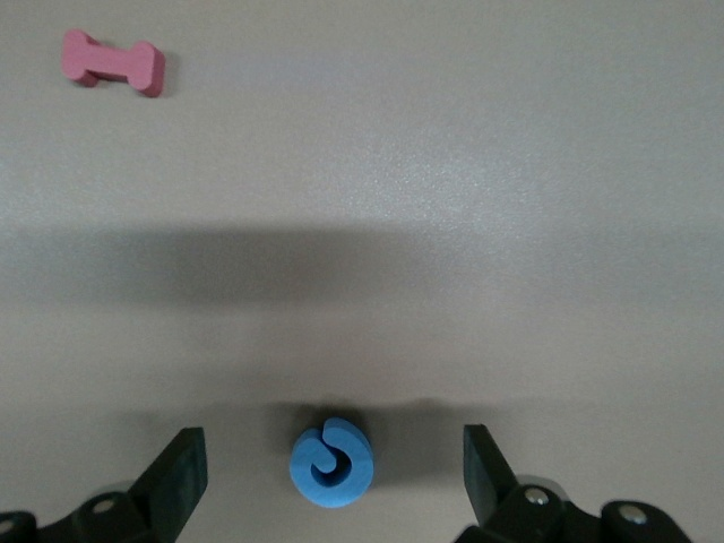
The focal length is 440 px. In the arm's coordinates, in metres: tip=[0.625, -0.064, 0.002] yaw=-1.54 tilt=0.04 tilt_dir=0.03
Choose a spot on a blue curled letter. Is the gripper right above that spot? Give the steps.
Blue curled letter: pixel (329, 462)
Spot straight below the gripper: (335, 431)
Gap right in the image ~ -0.002 m
Gap up in the image ~ -0.013 m
Image right, in the arm's axes = (cos(yaw), sin(yaw)) = (cos(-1.54), sin(-1.54)) = (0.031, -1.000)
Image up, in the arm's axes = (-sin(yaw), cos(yaw)) = (1.000, 0.031)
Move = gap right * image right + gap up * image up = -0.002 * (0.031, -1.000) + (-0.013) * (1.000, 0.031) = (-0.013, 0.002) m
Goal = tip + move = (0.625, -0.064) + (-0.013, 0.002) = (0.612, -0.062) m
Length of the move = sqrt((-0.013)**2 + 0.002**2) = 0.013 m
Lined up (within 0.02 m)? 0.013 < 0.02, so yes
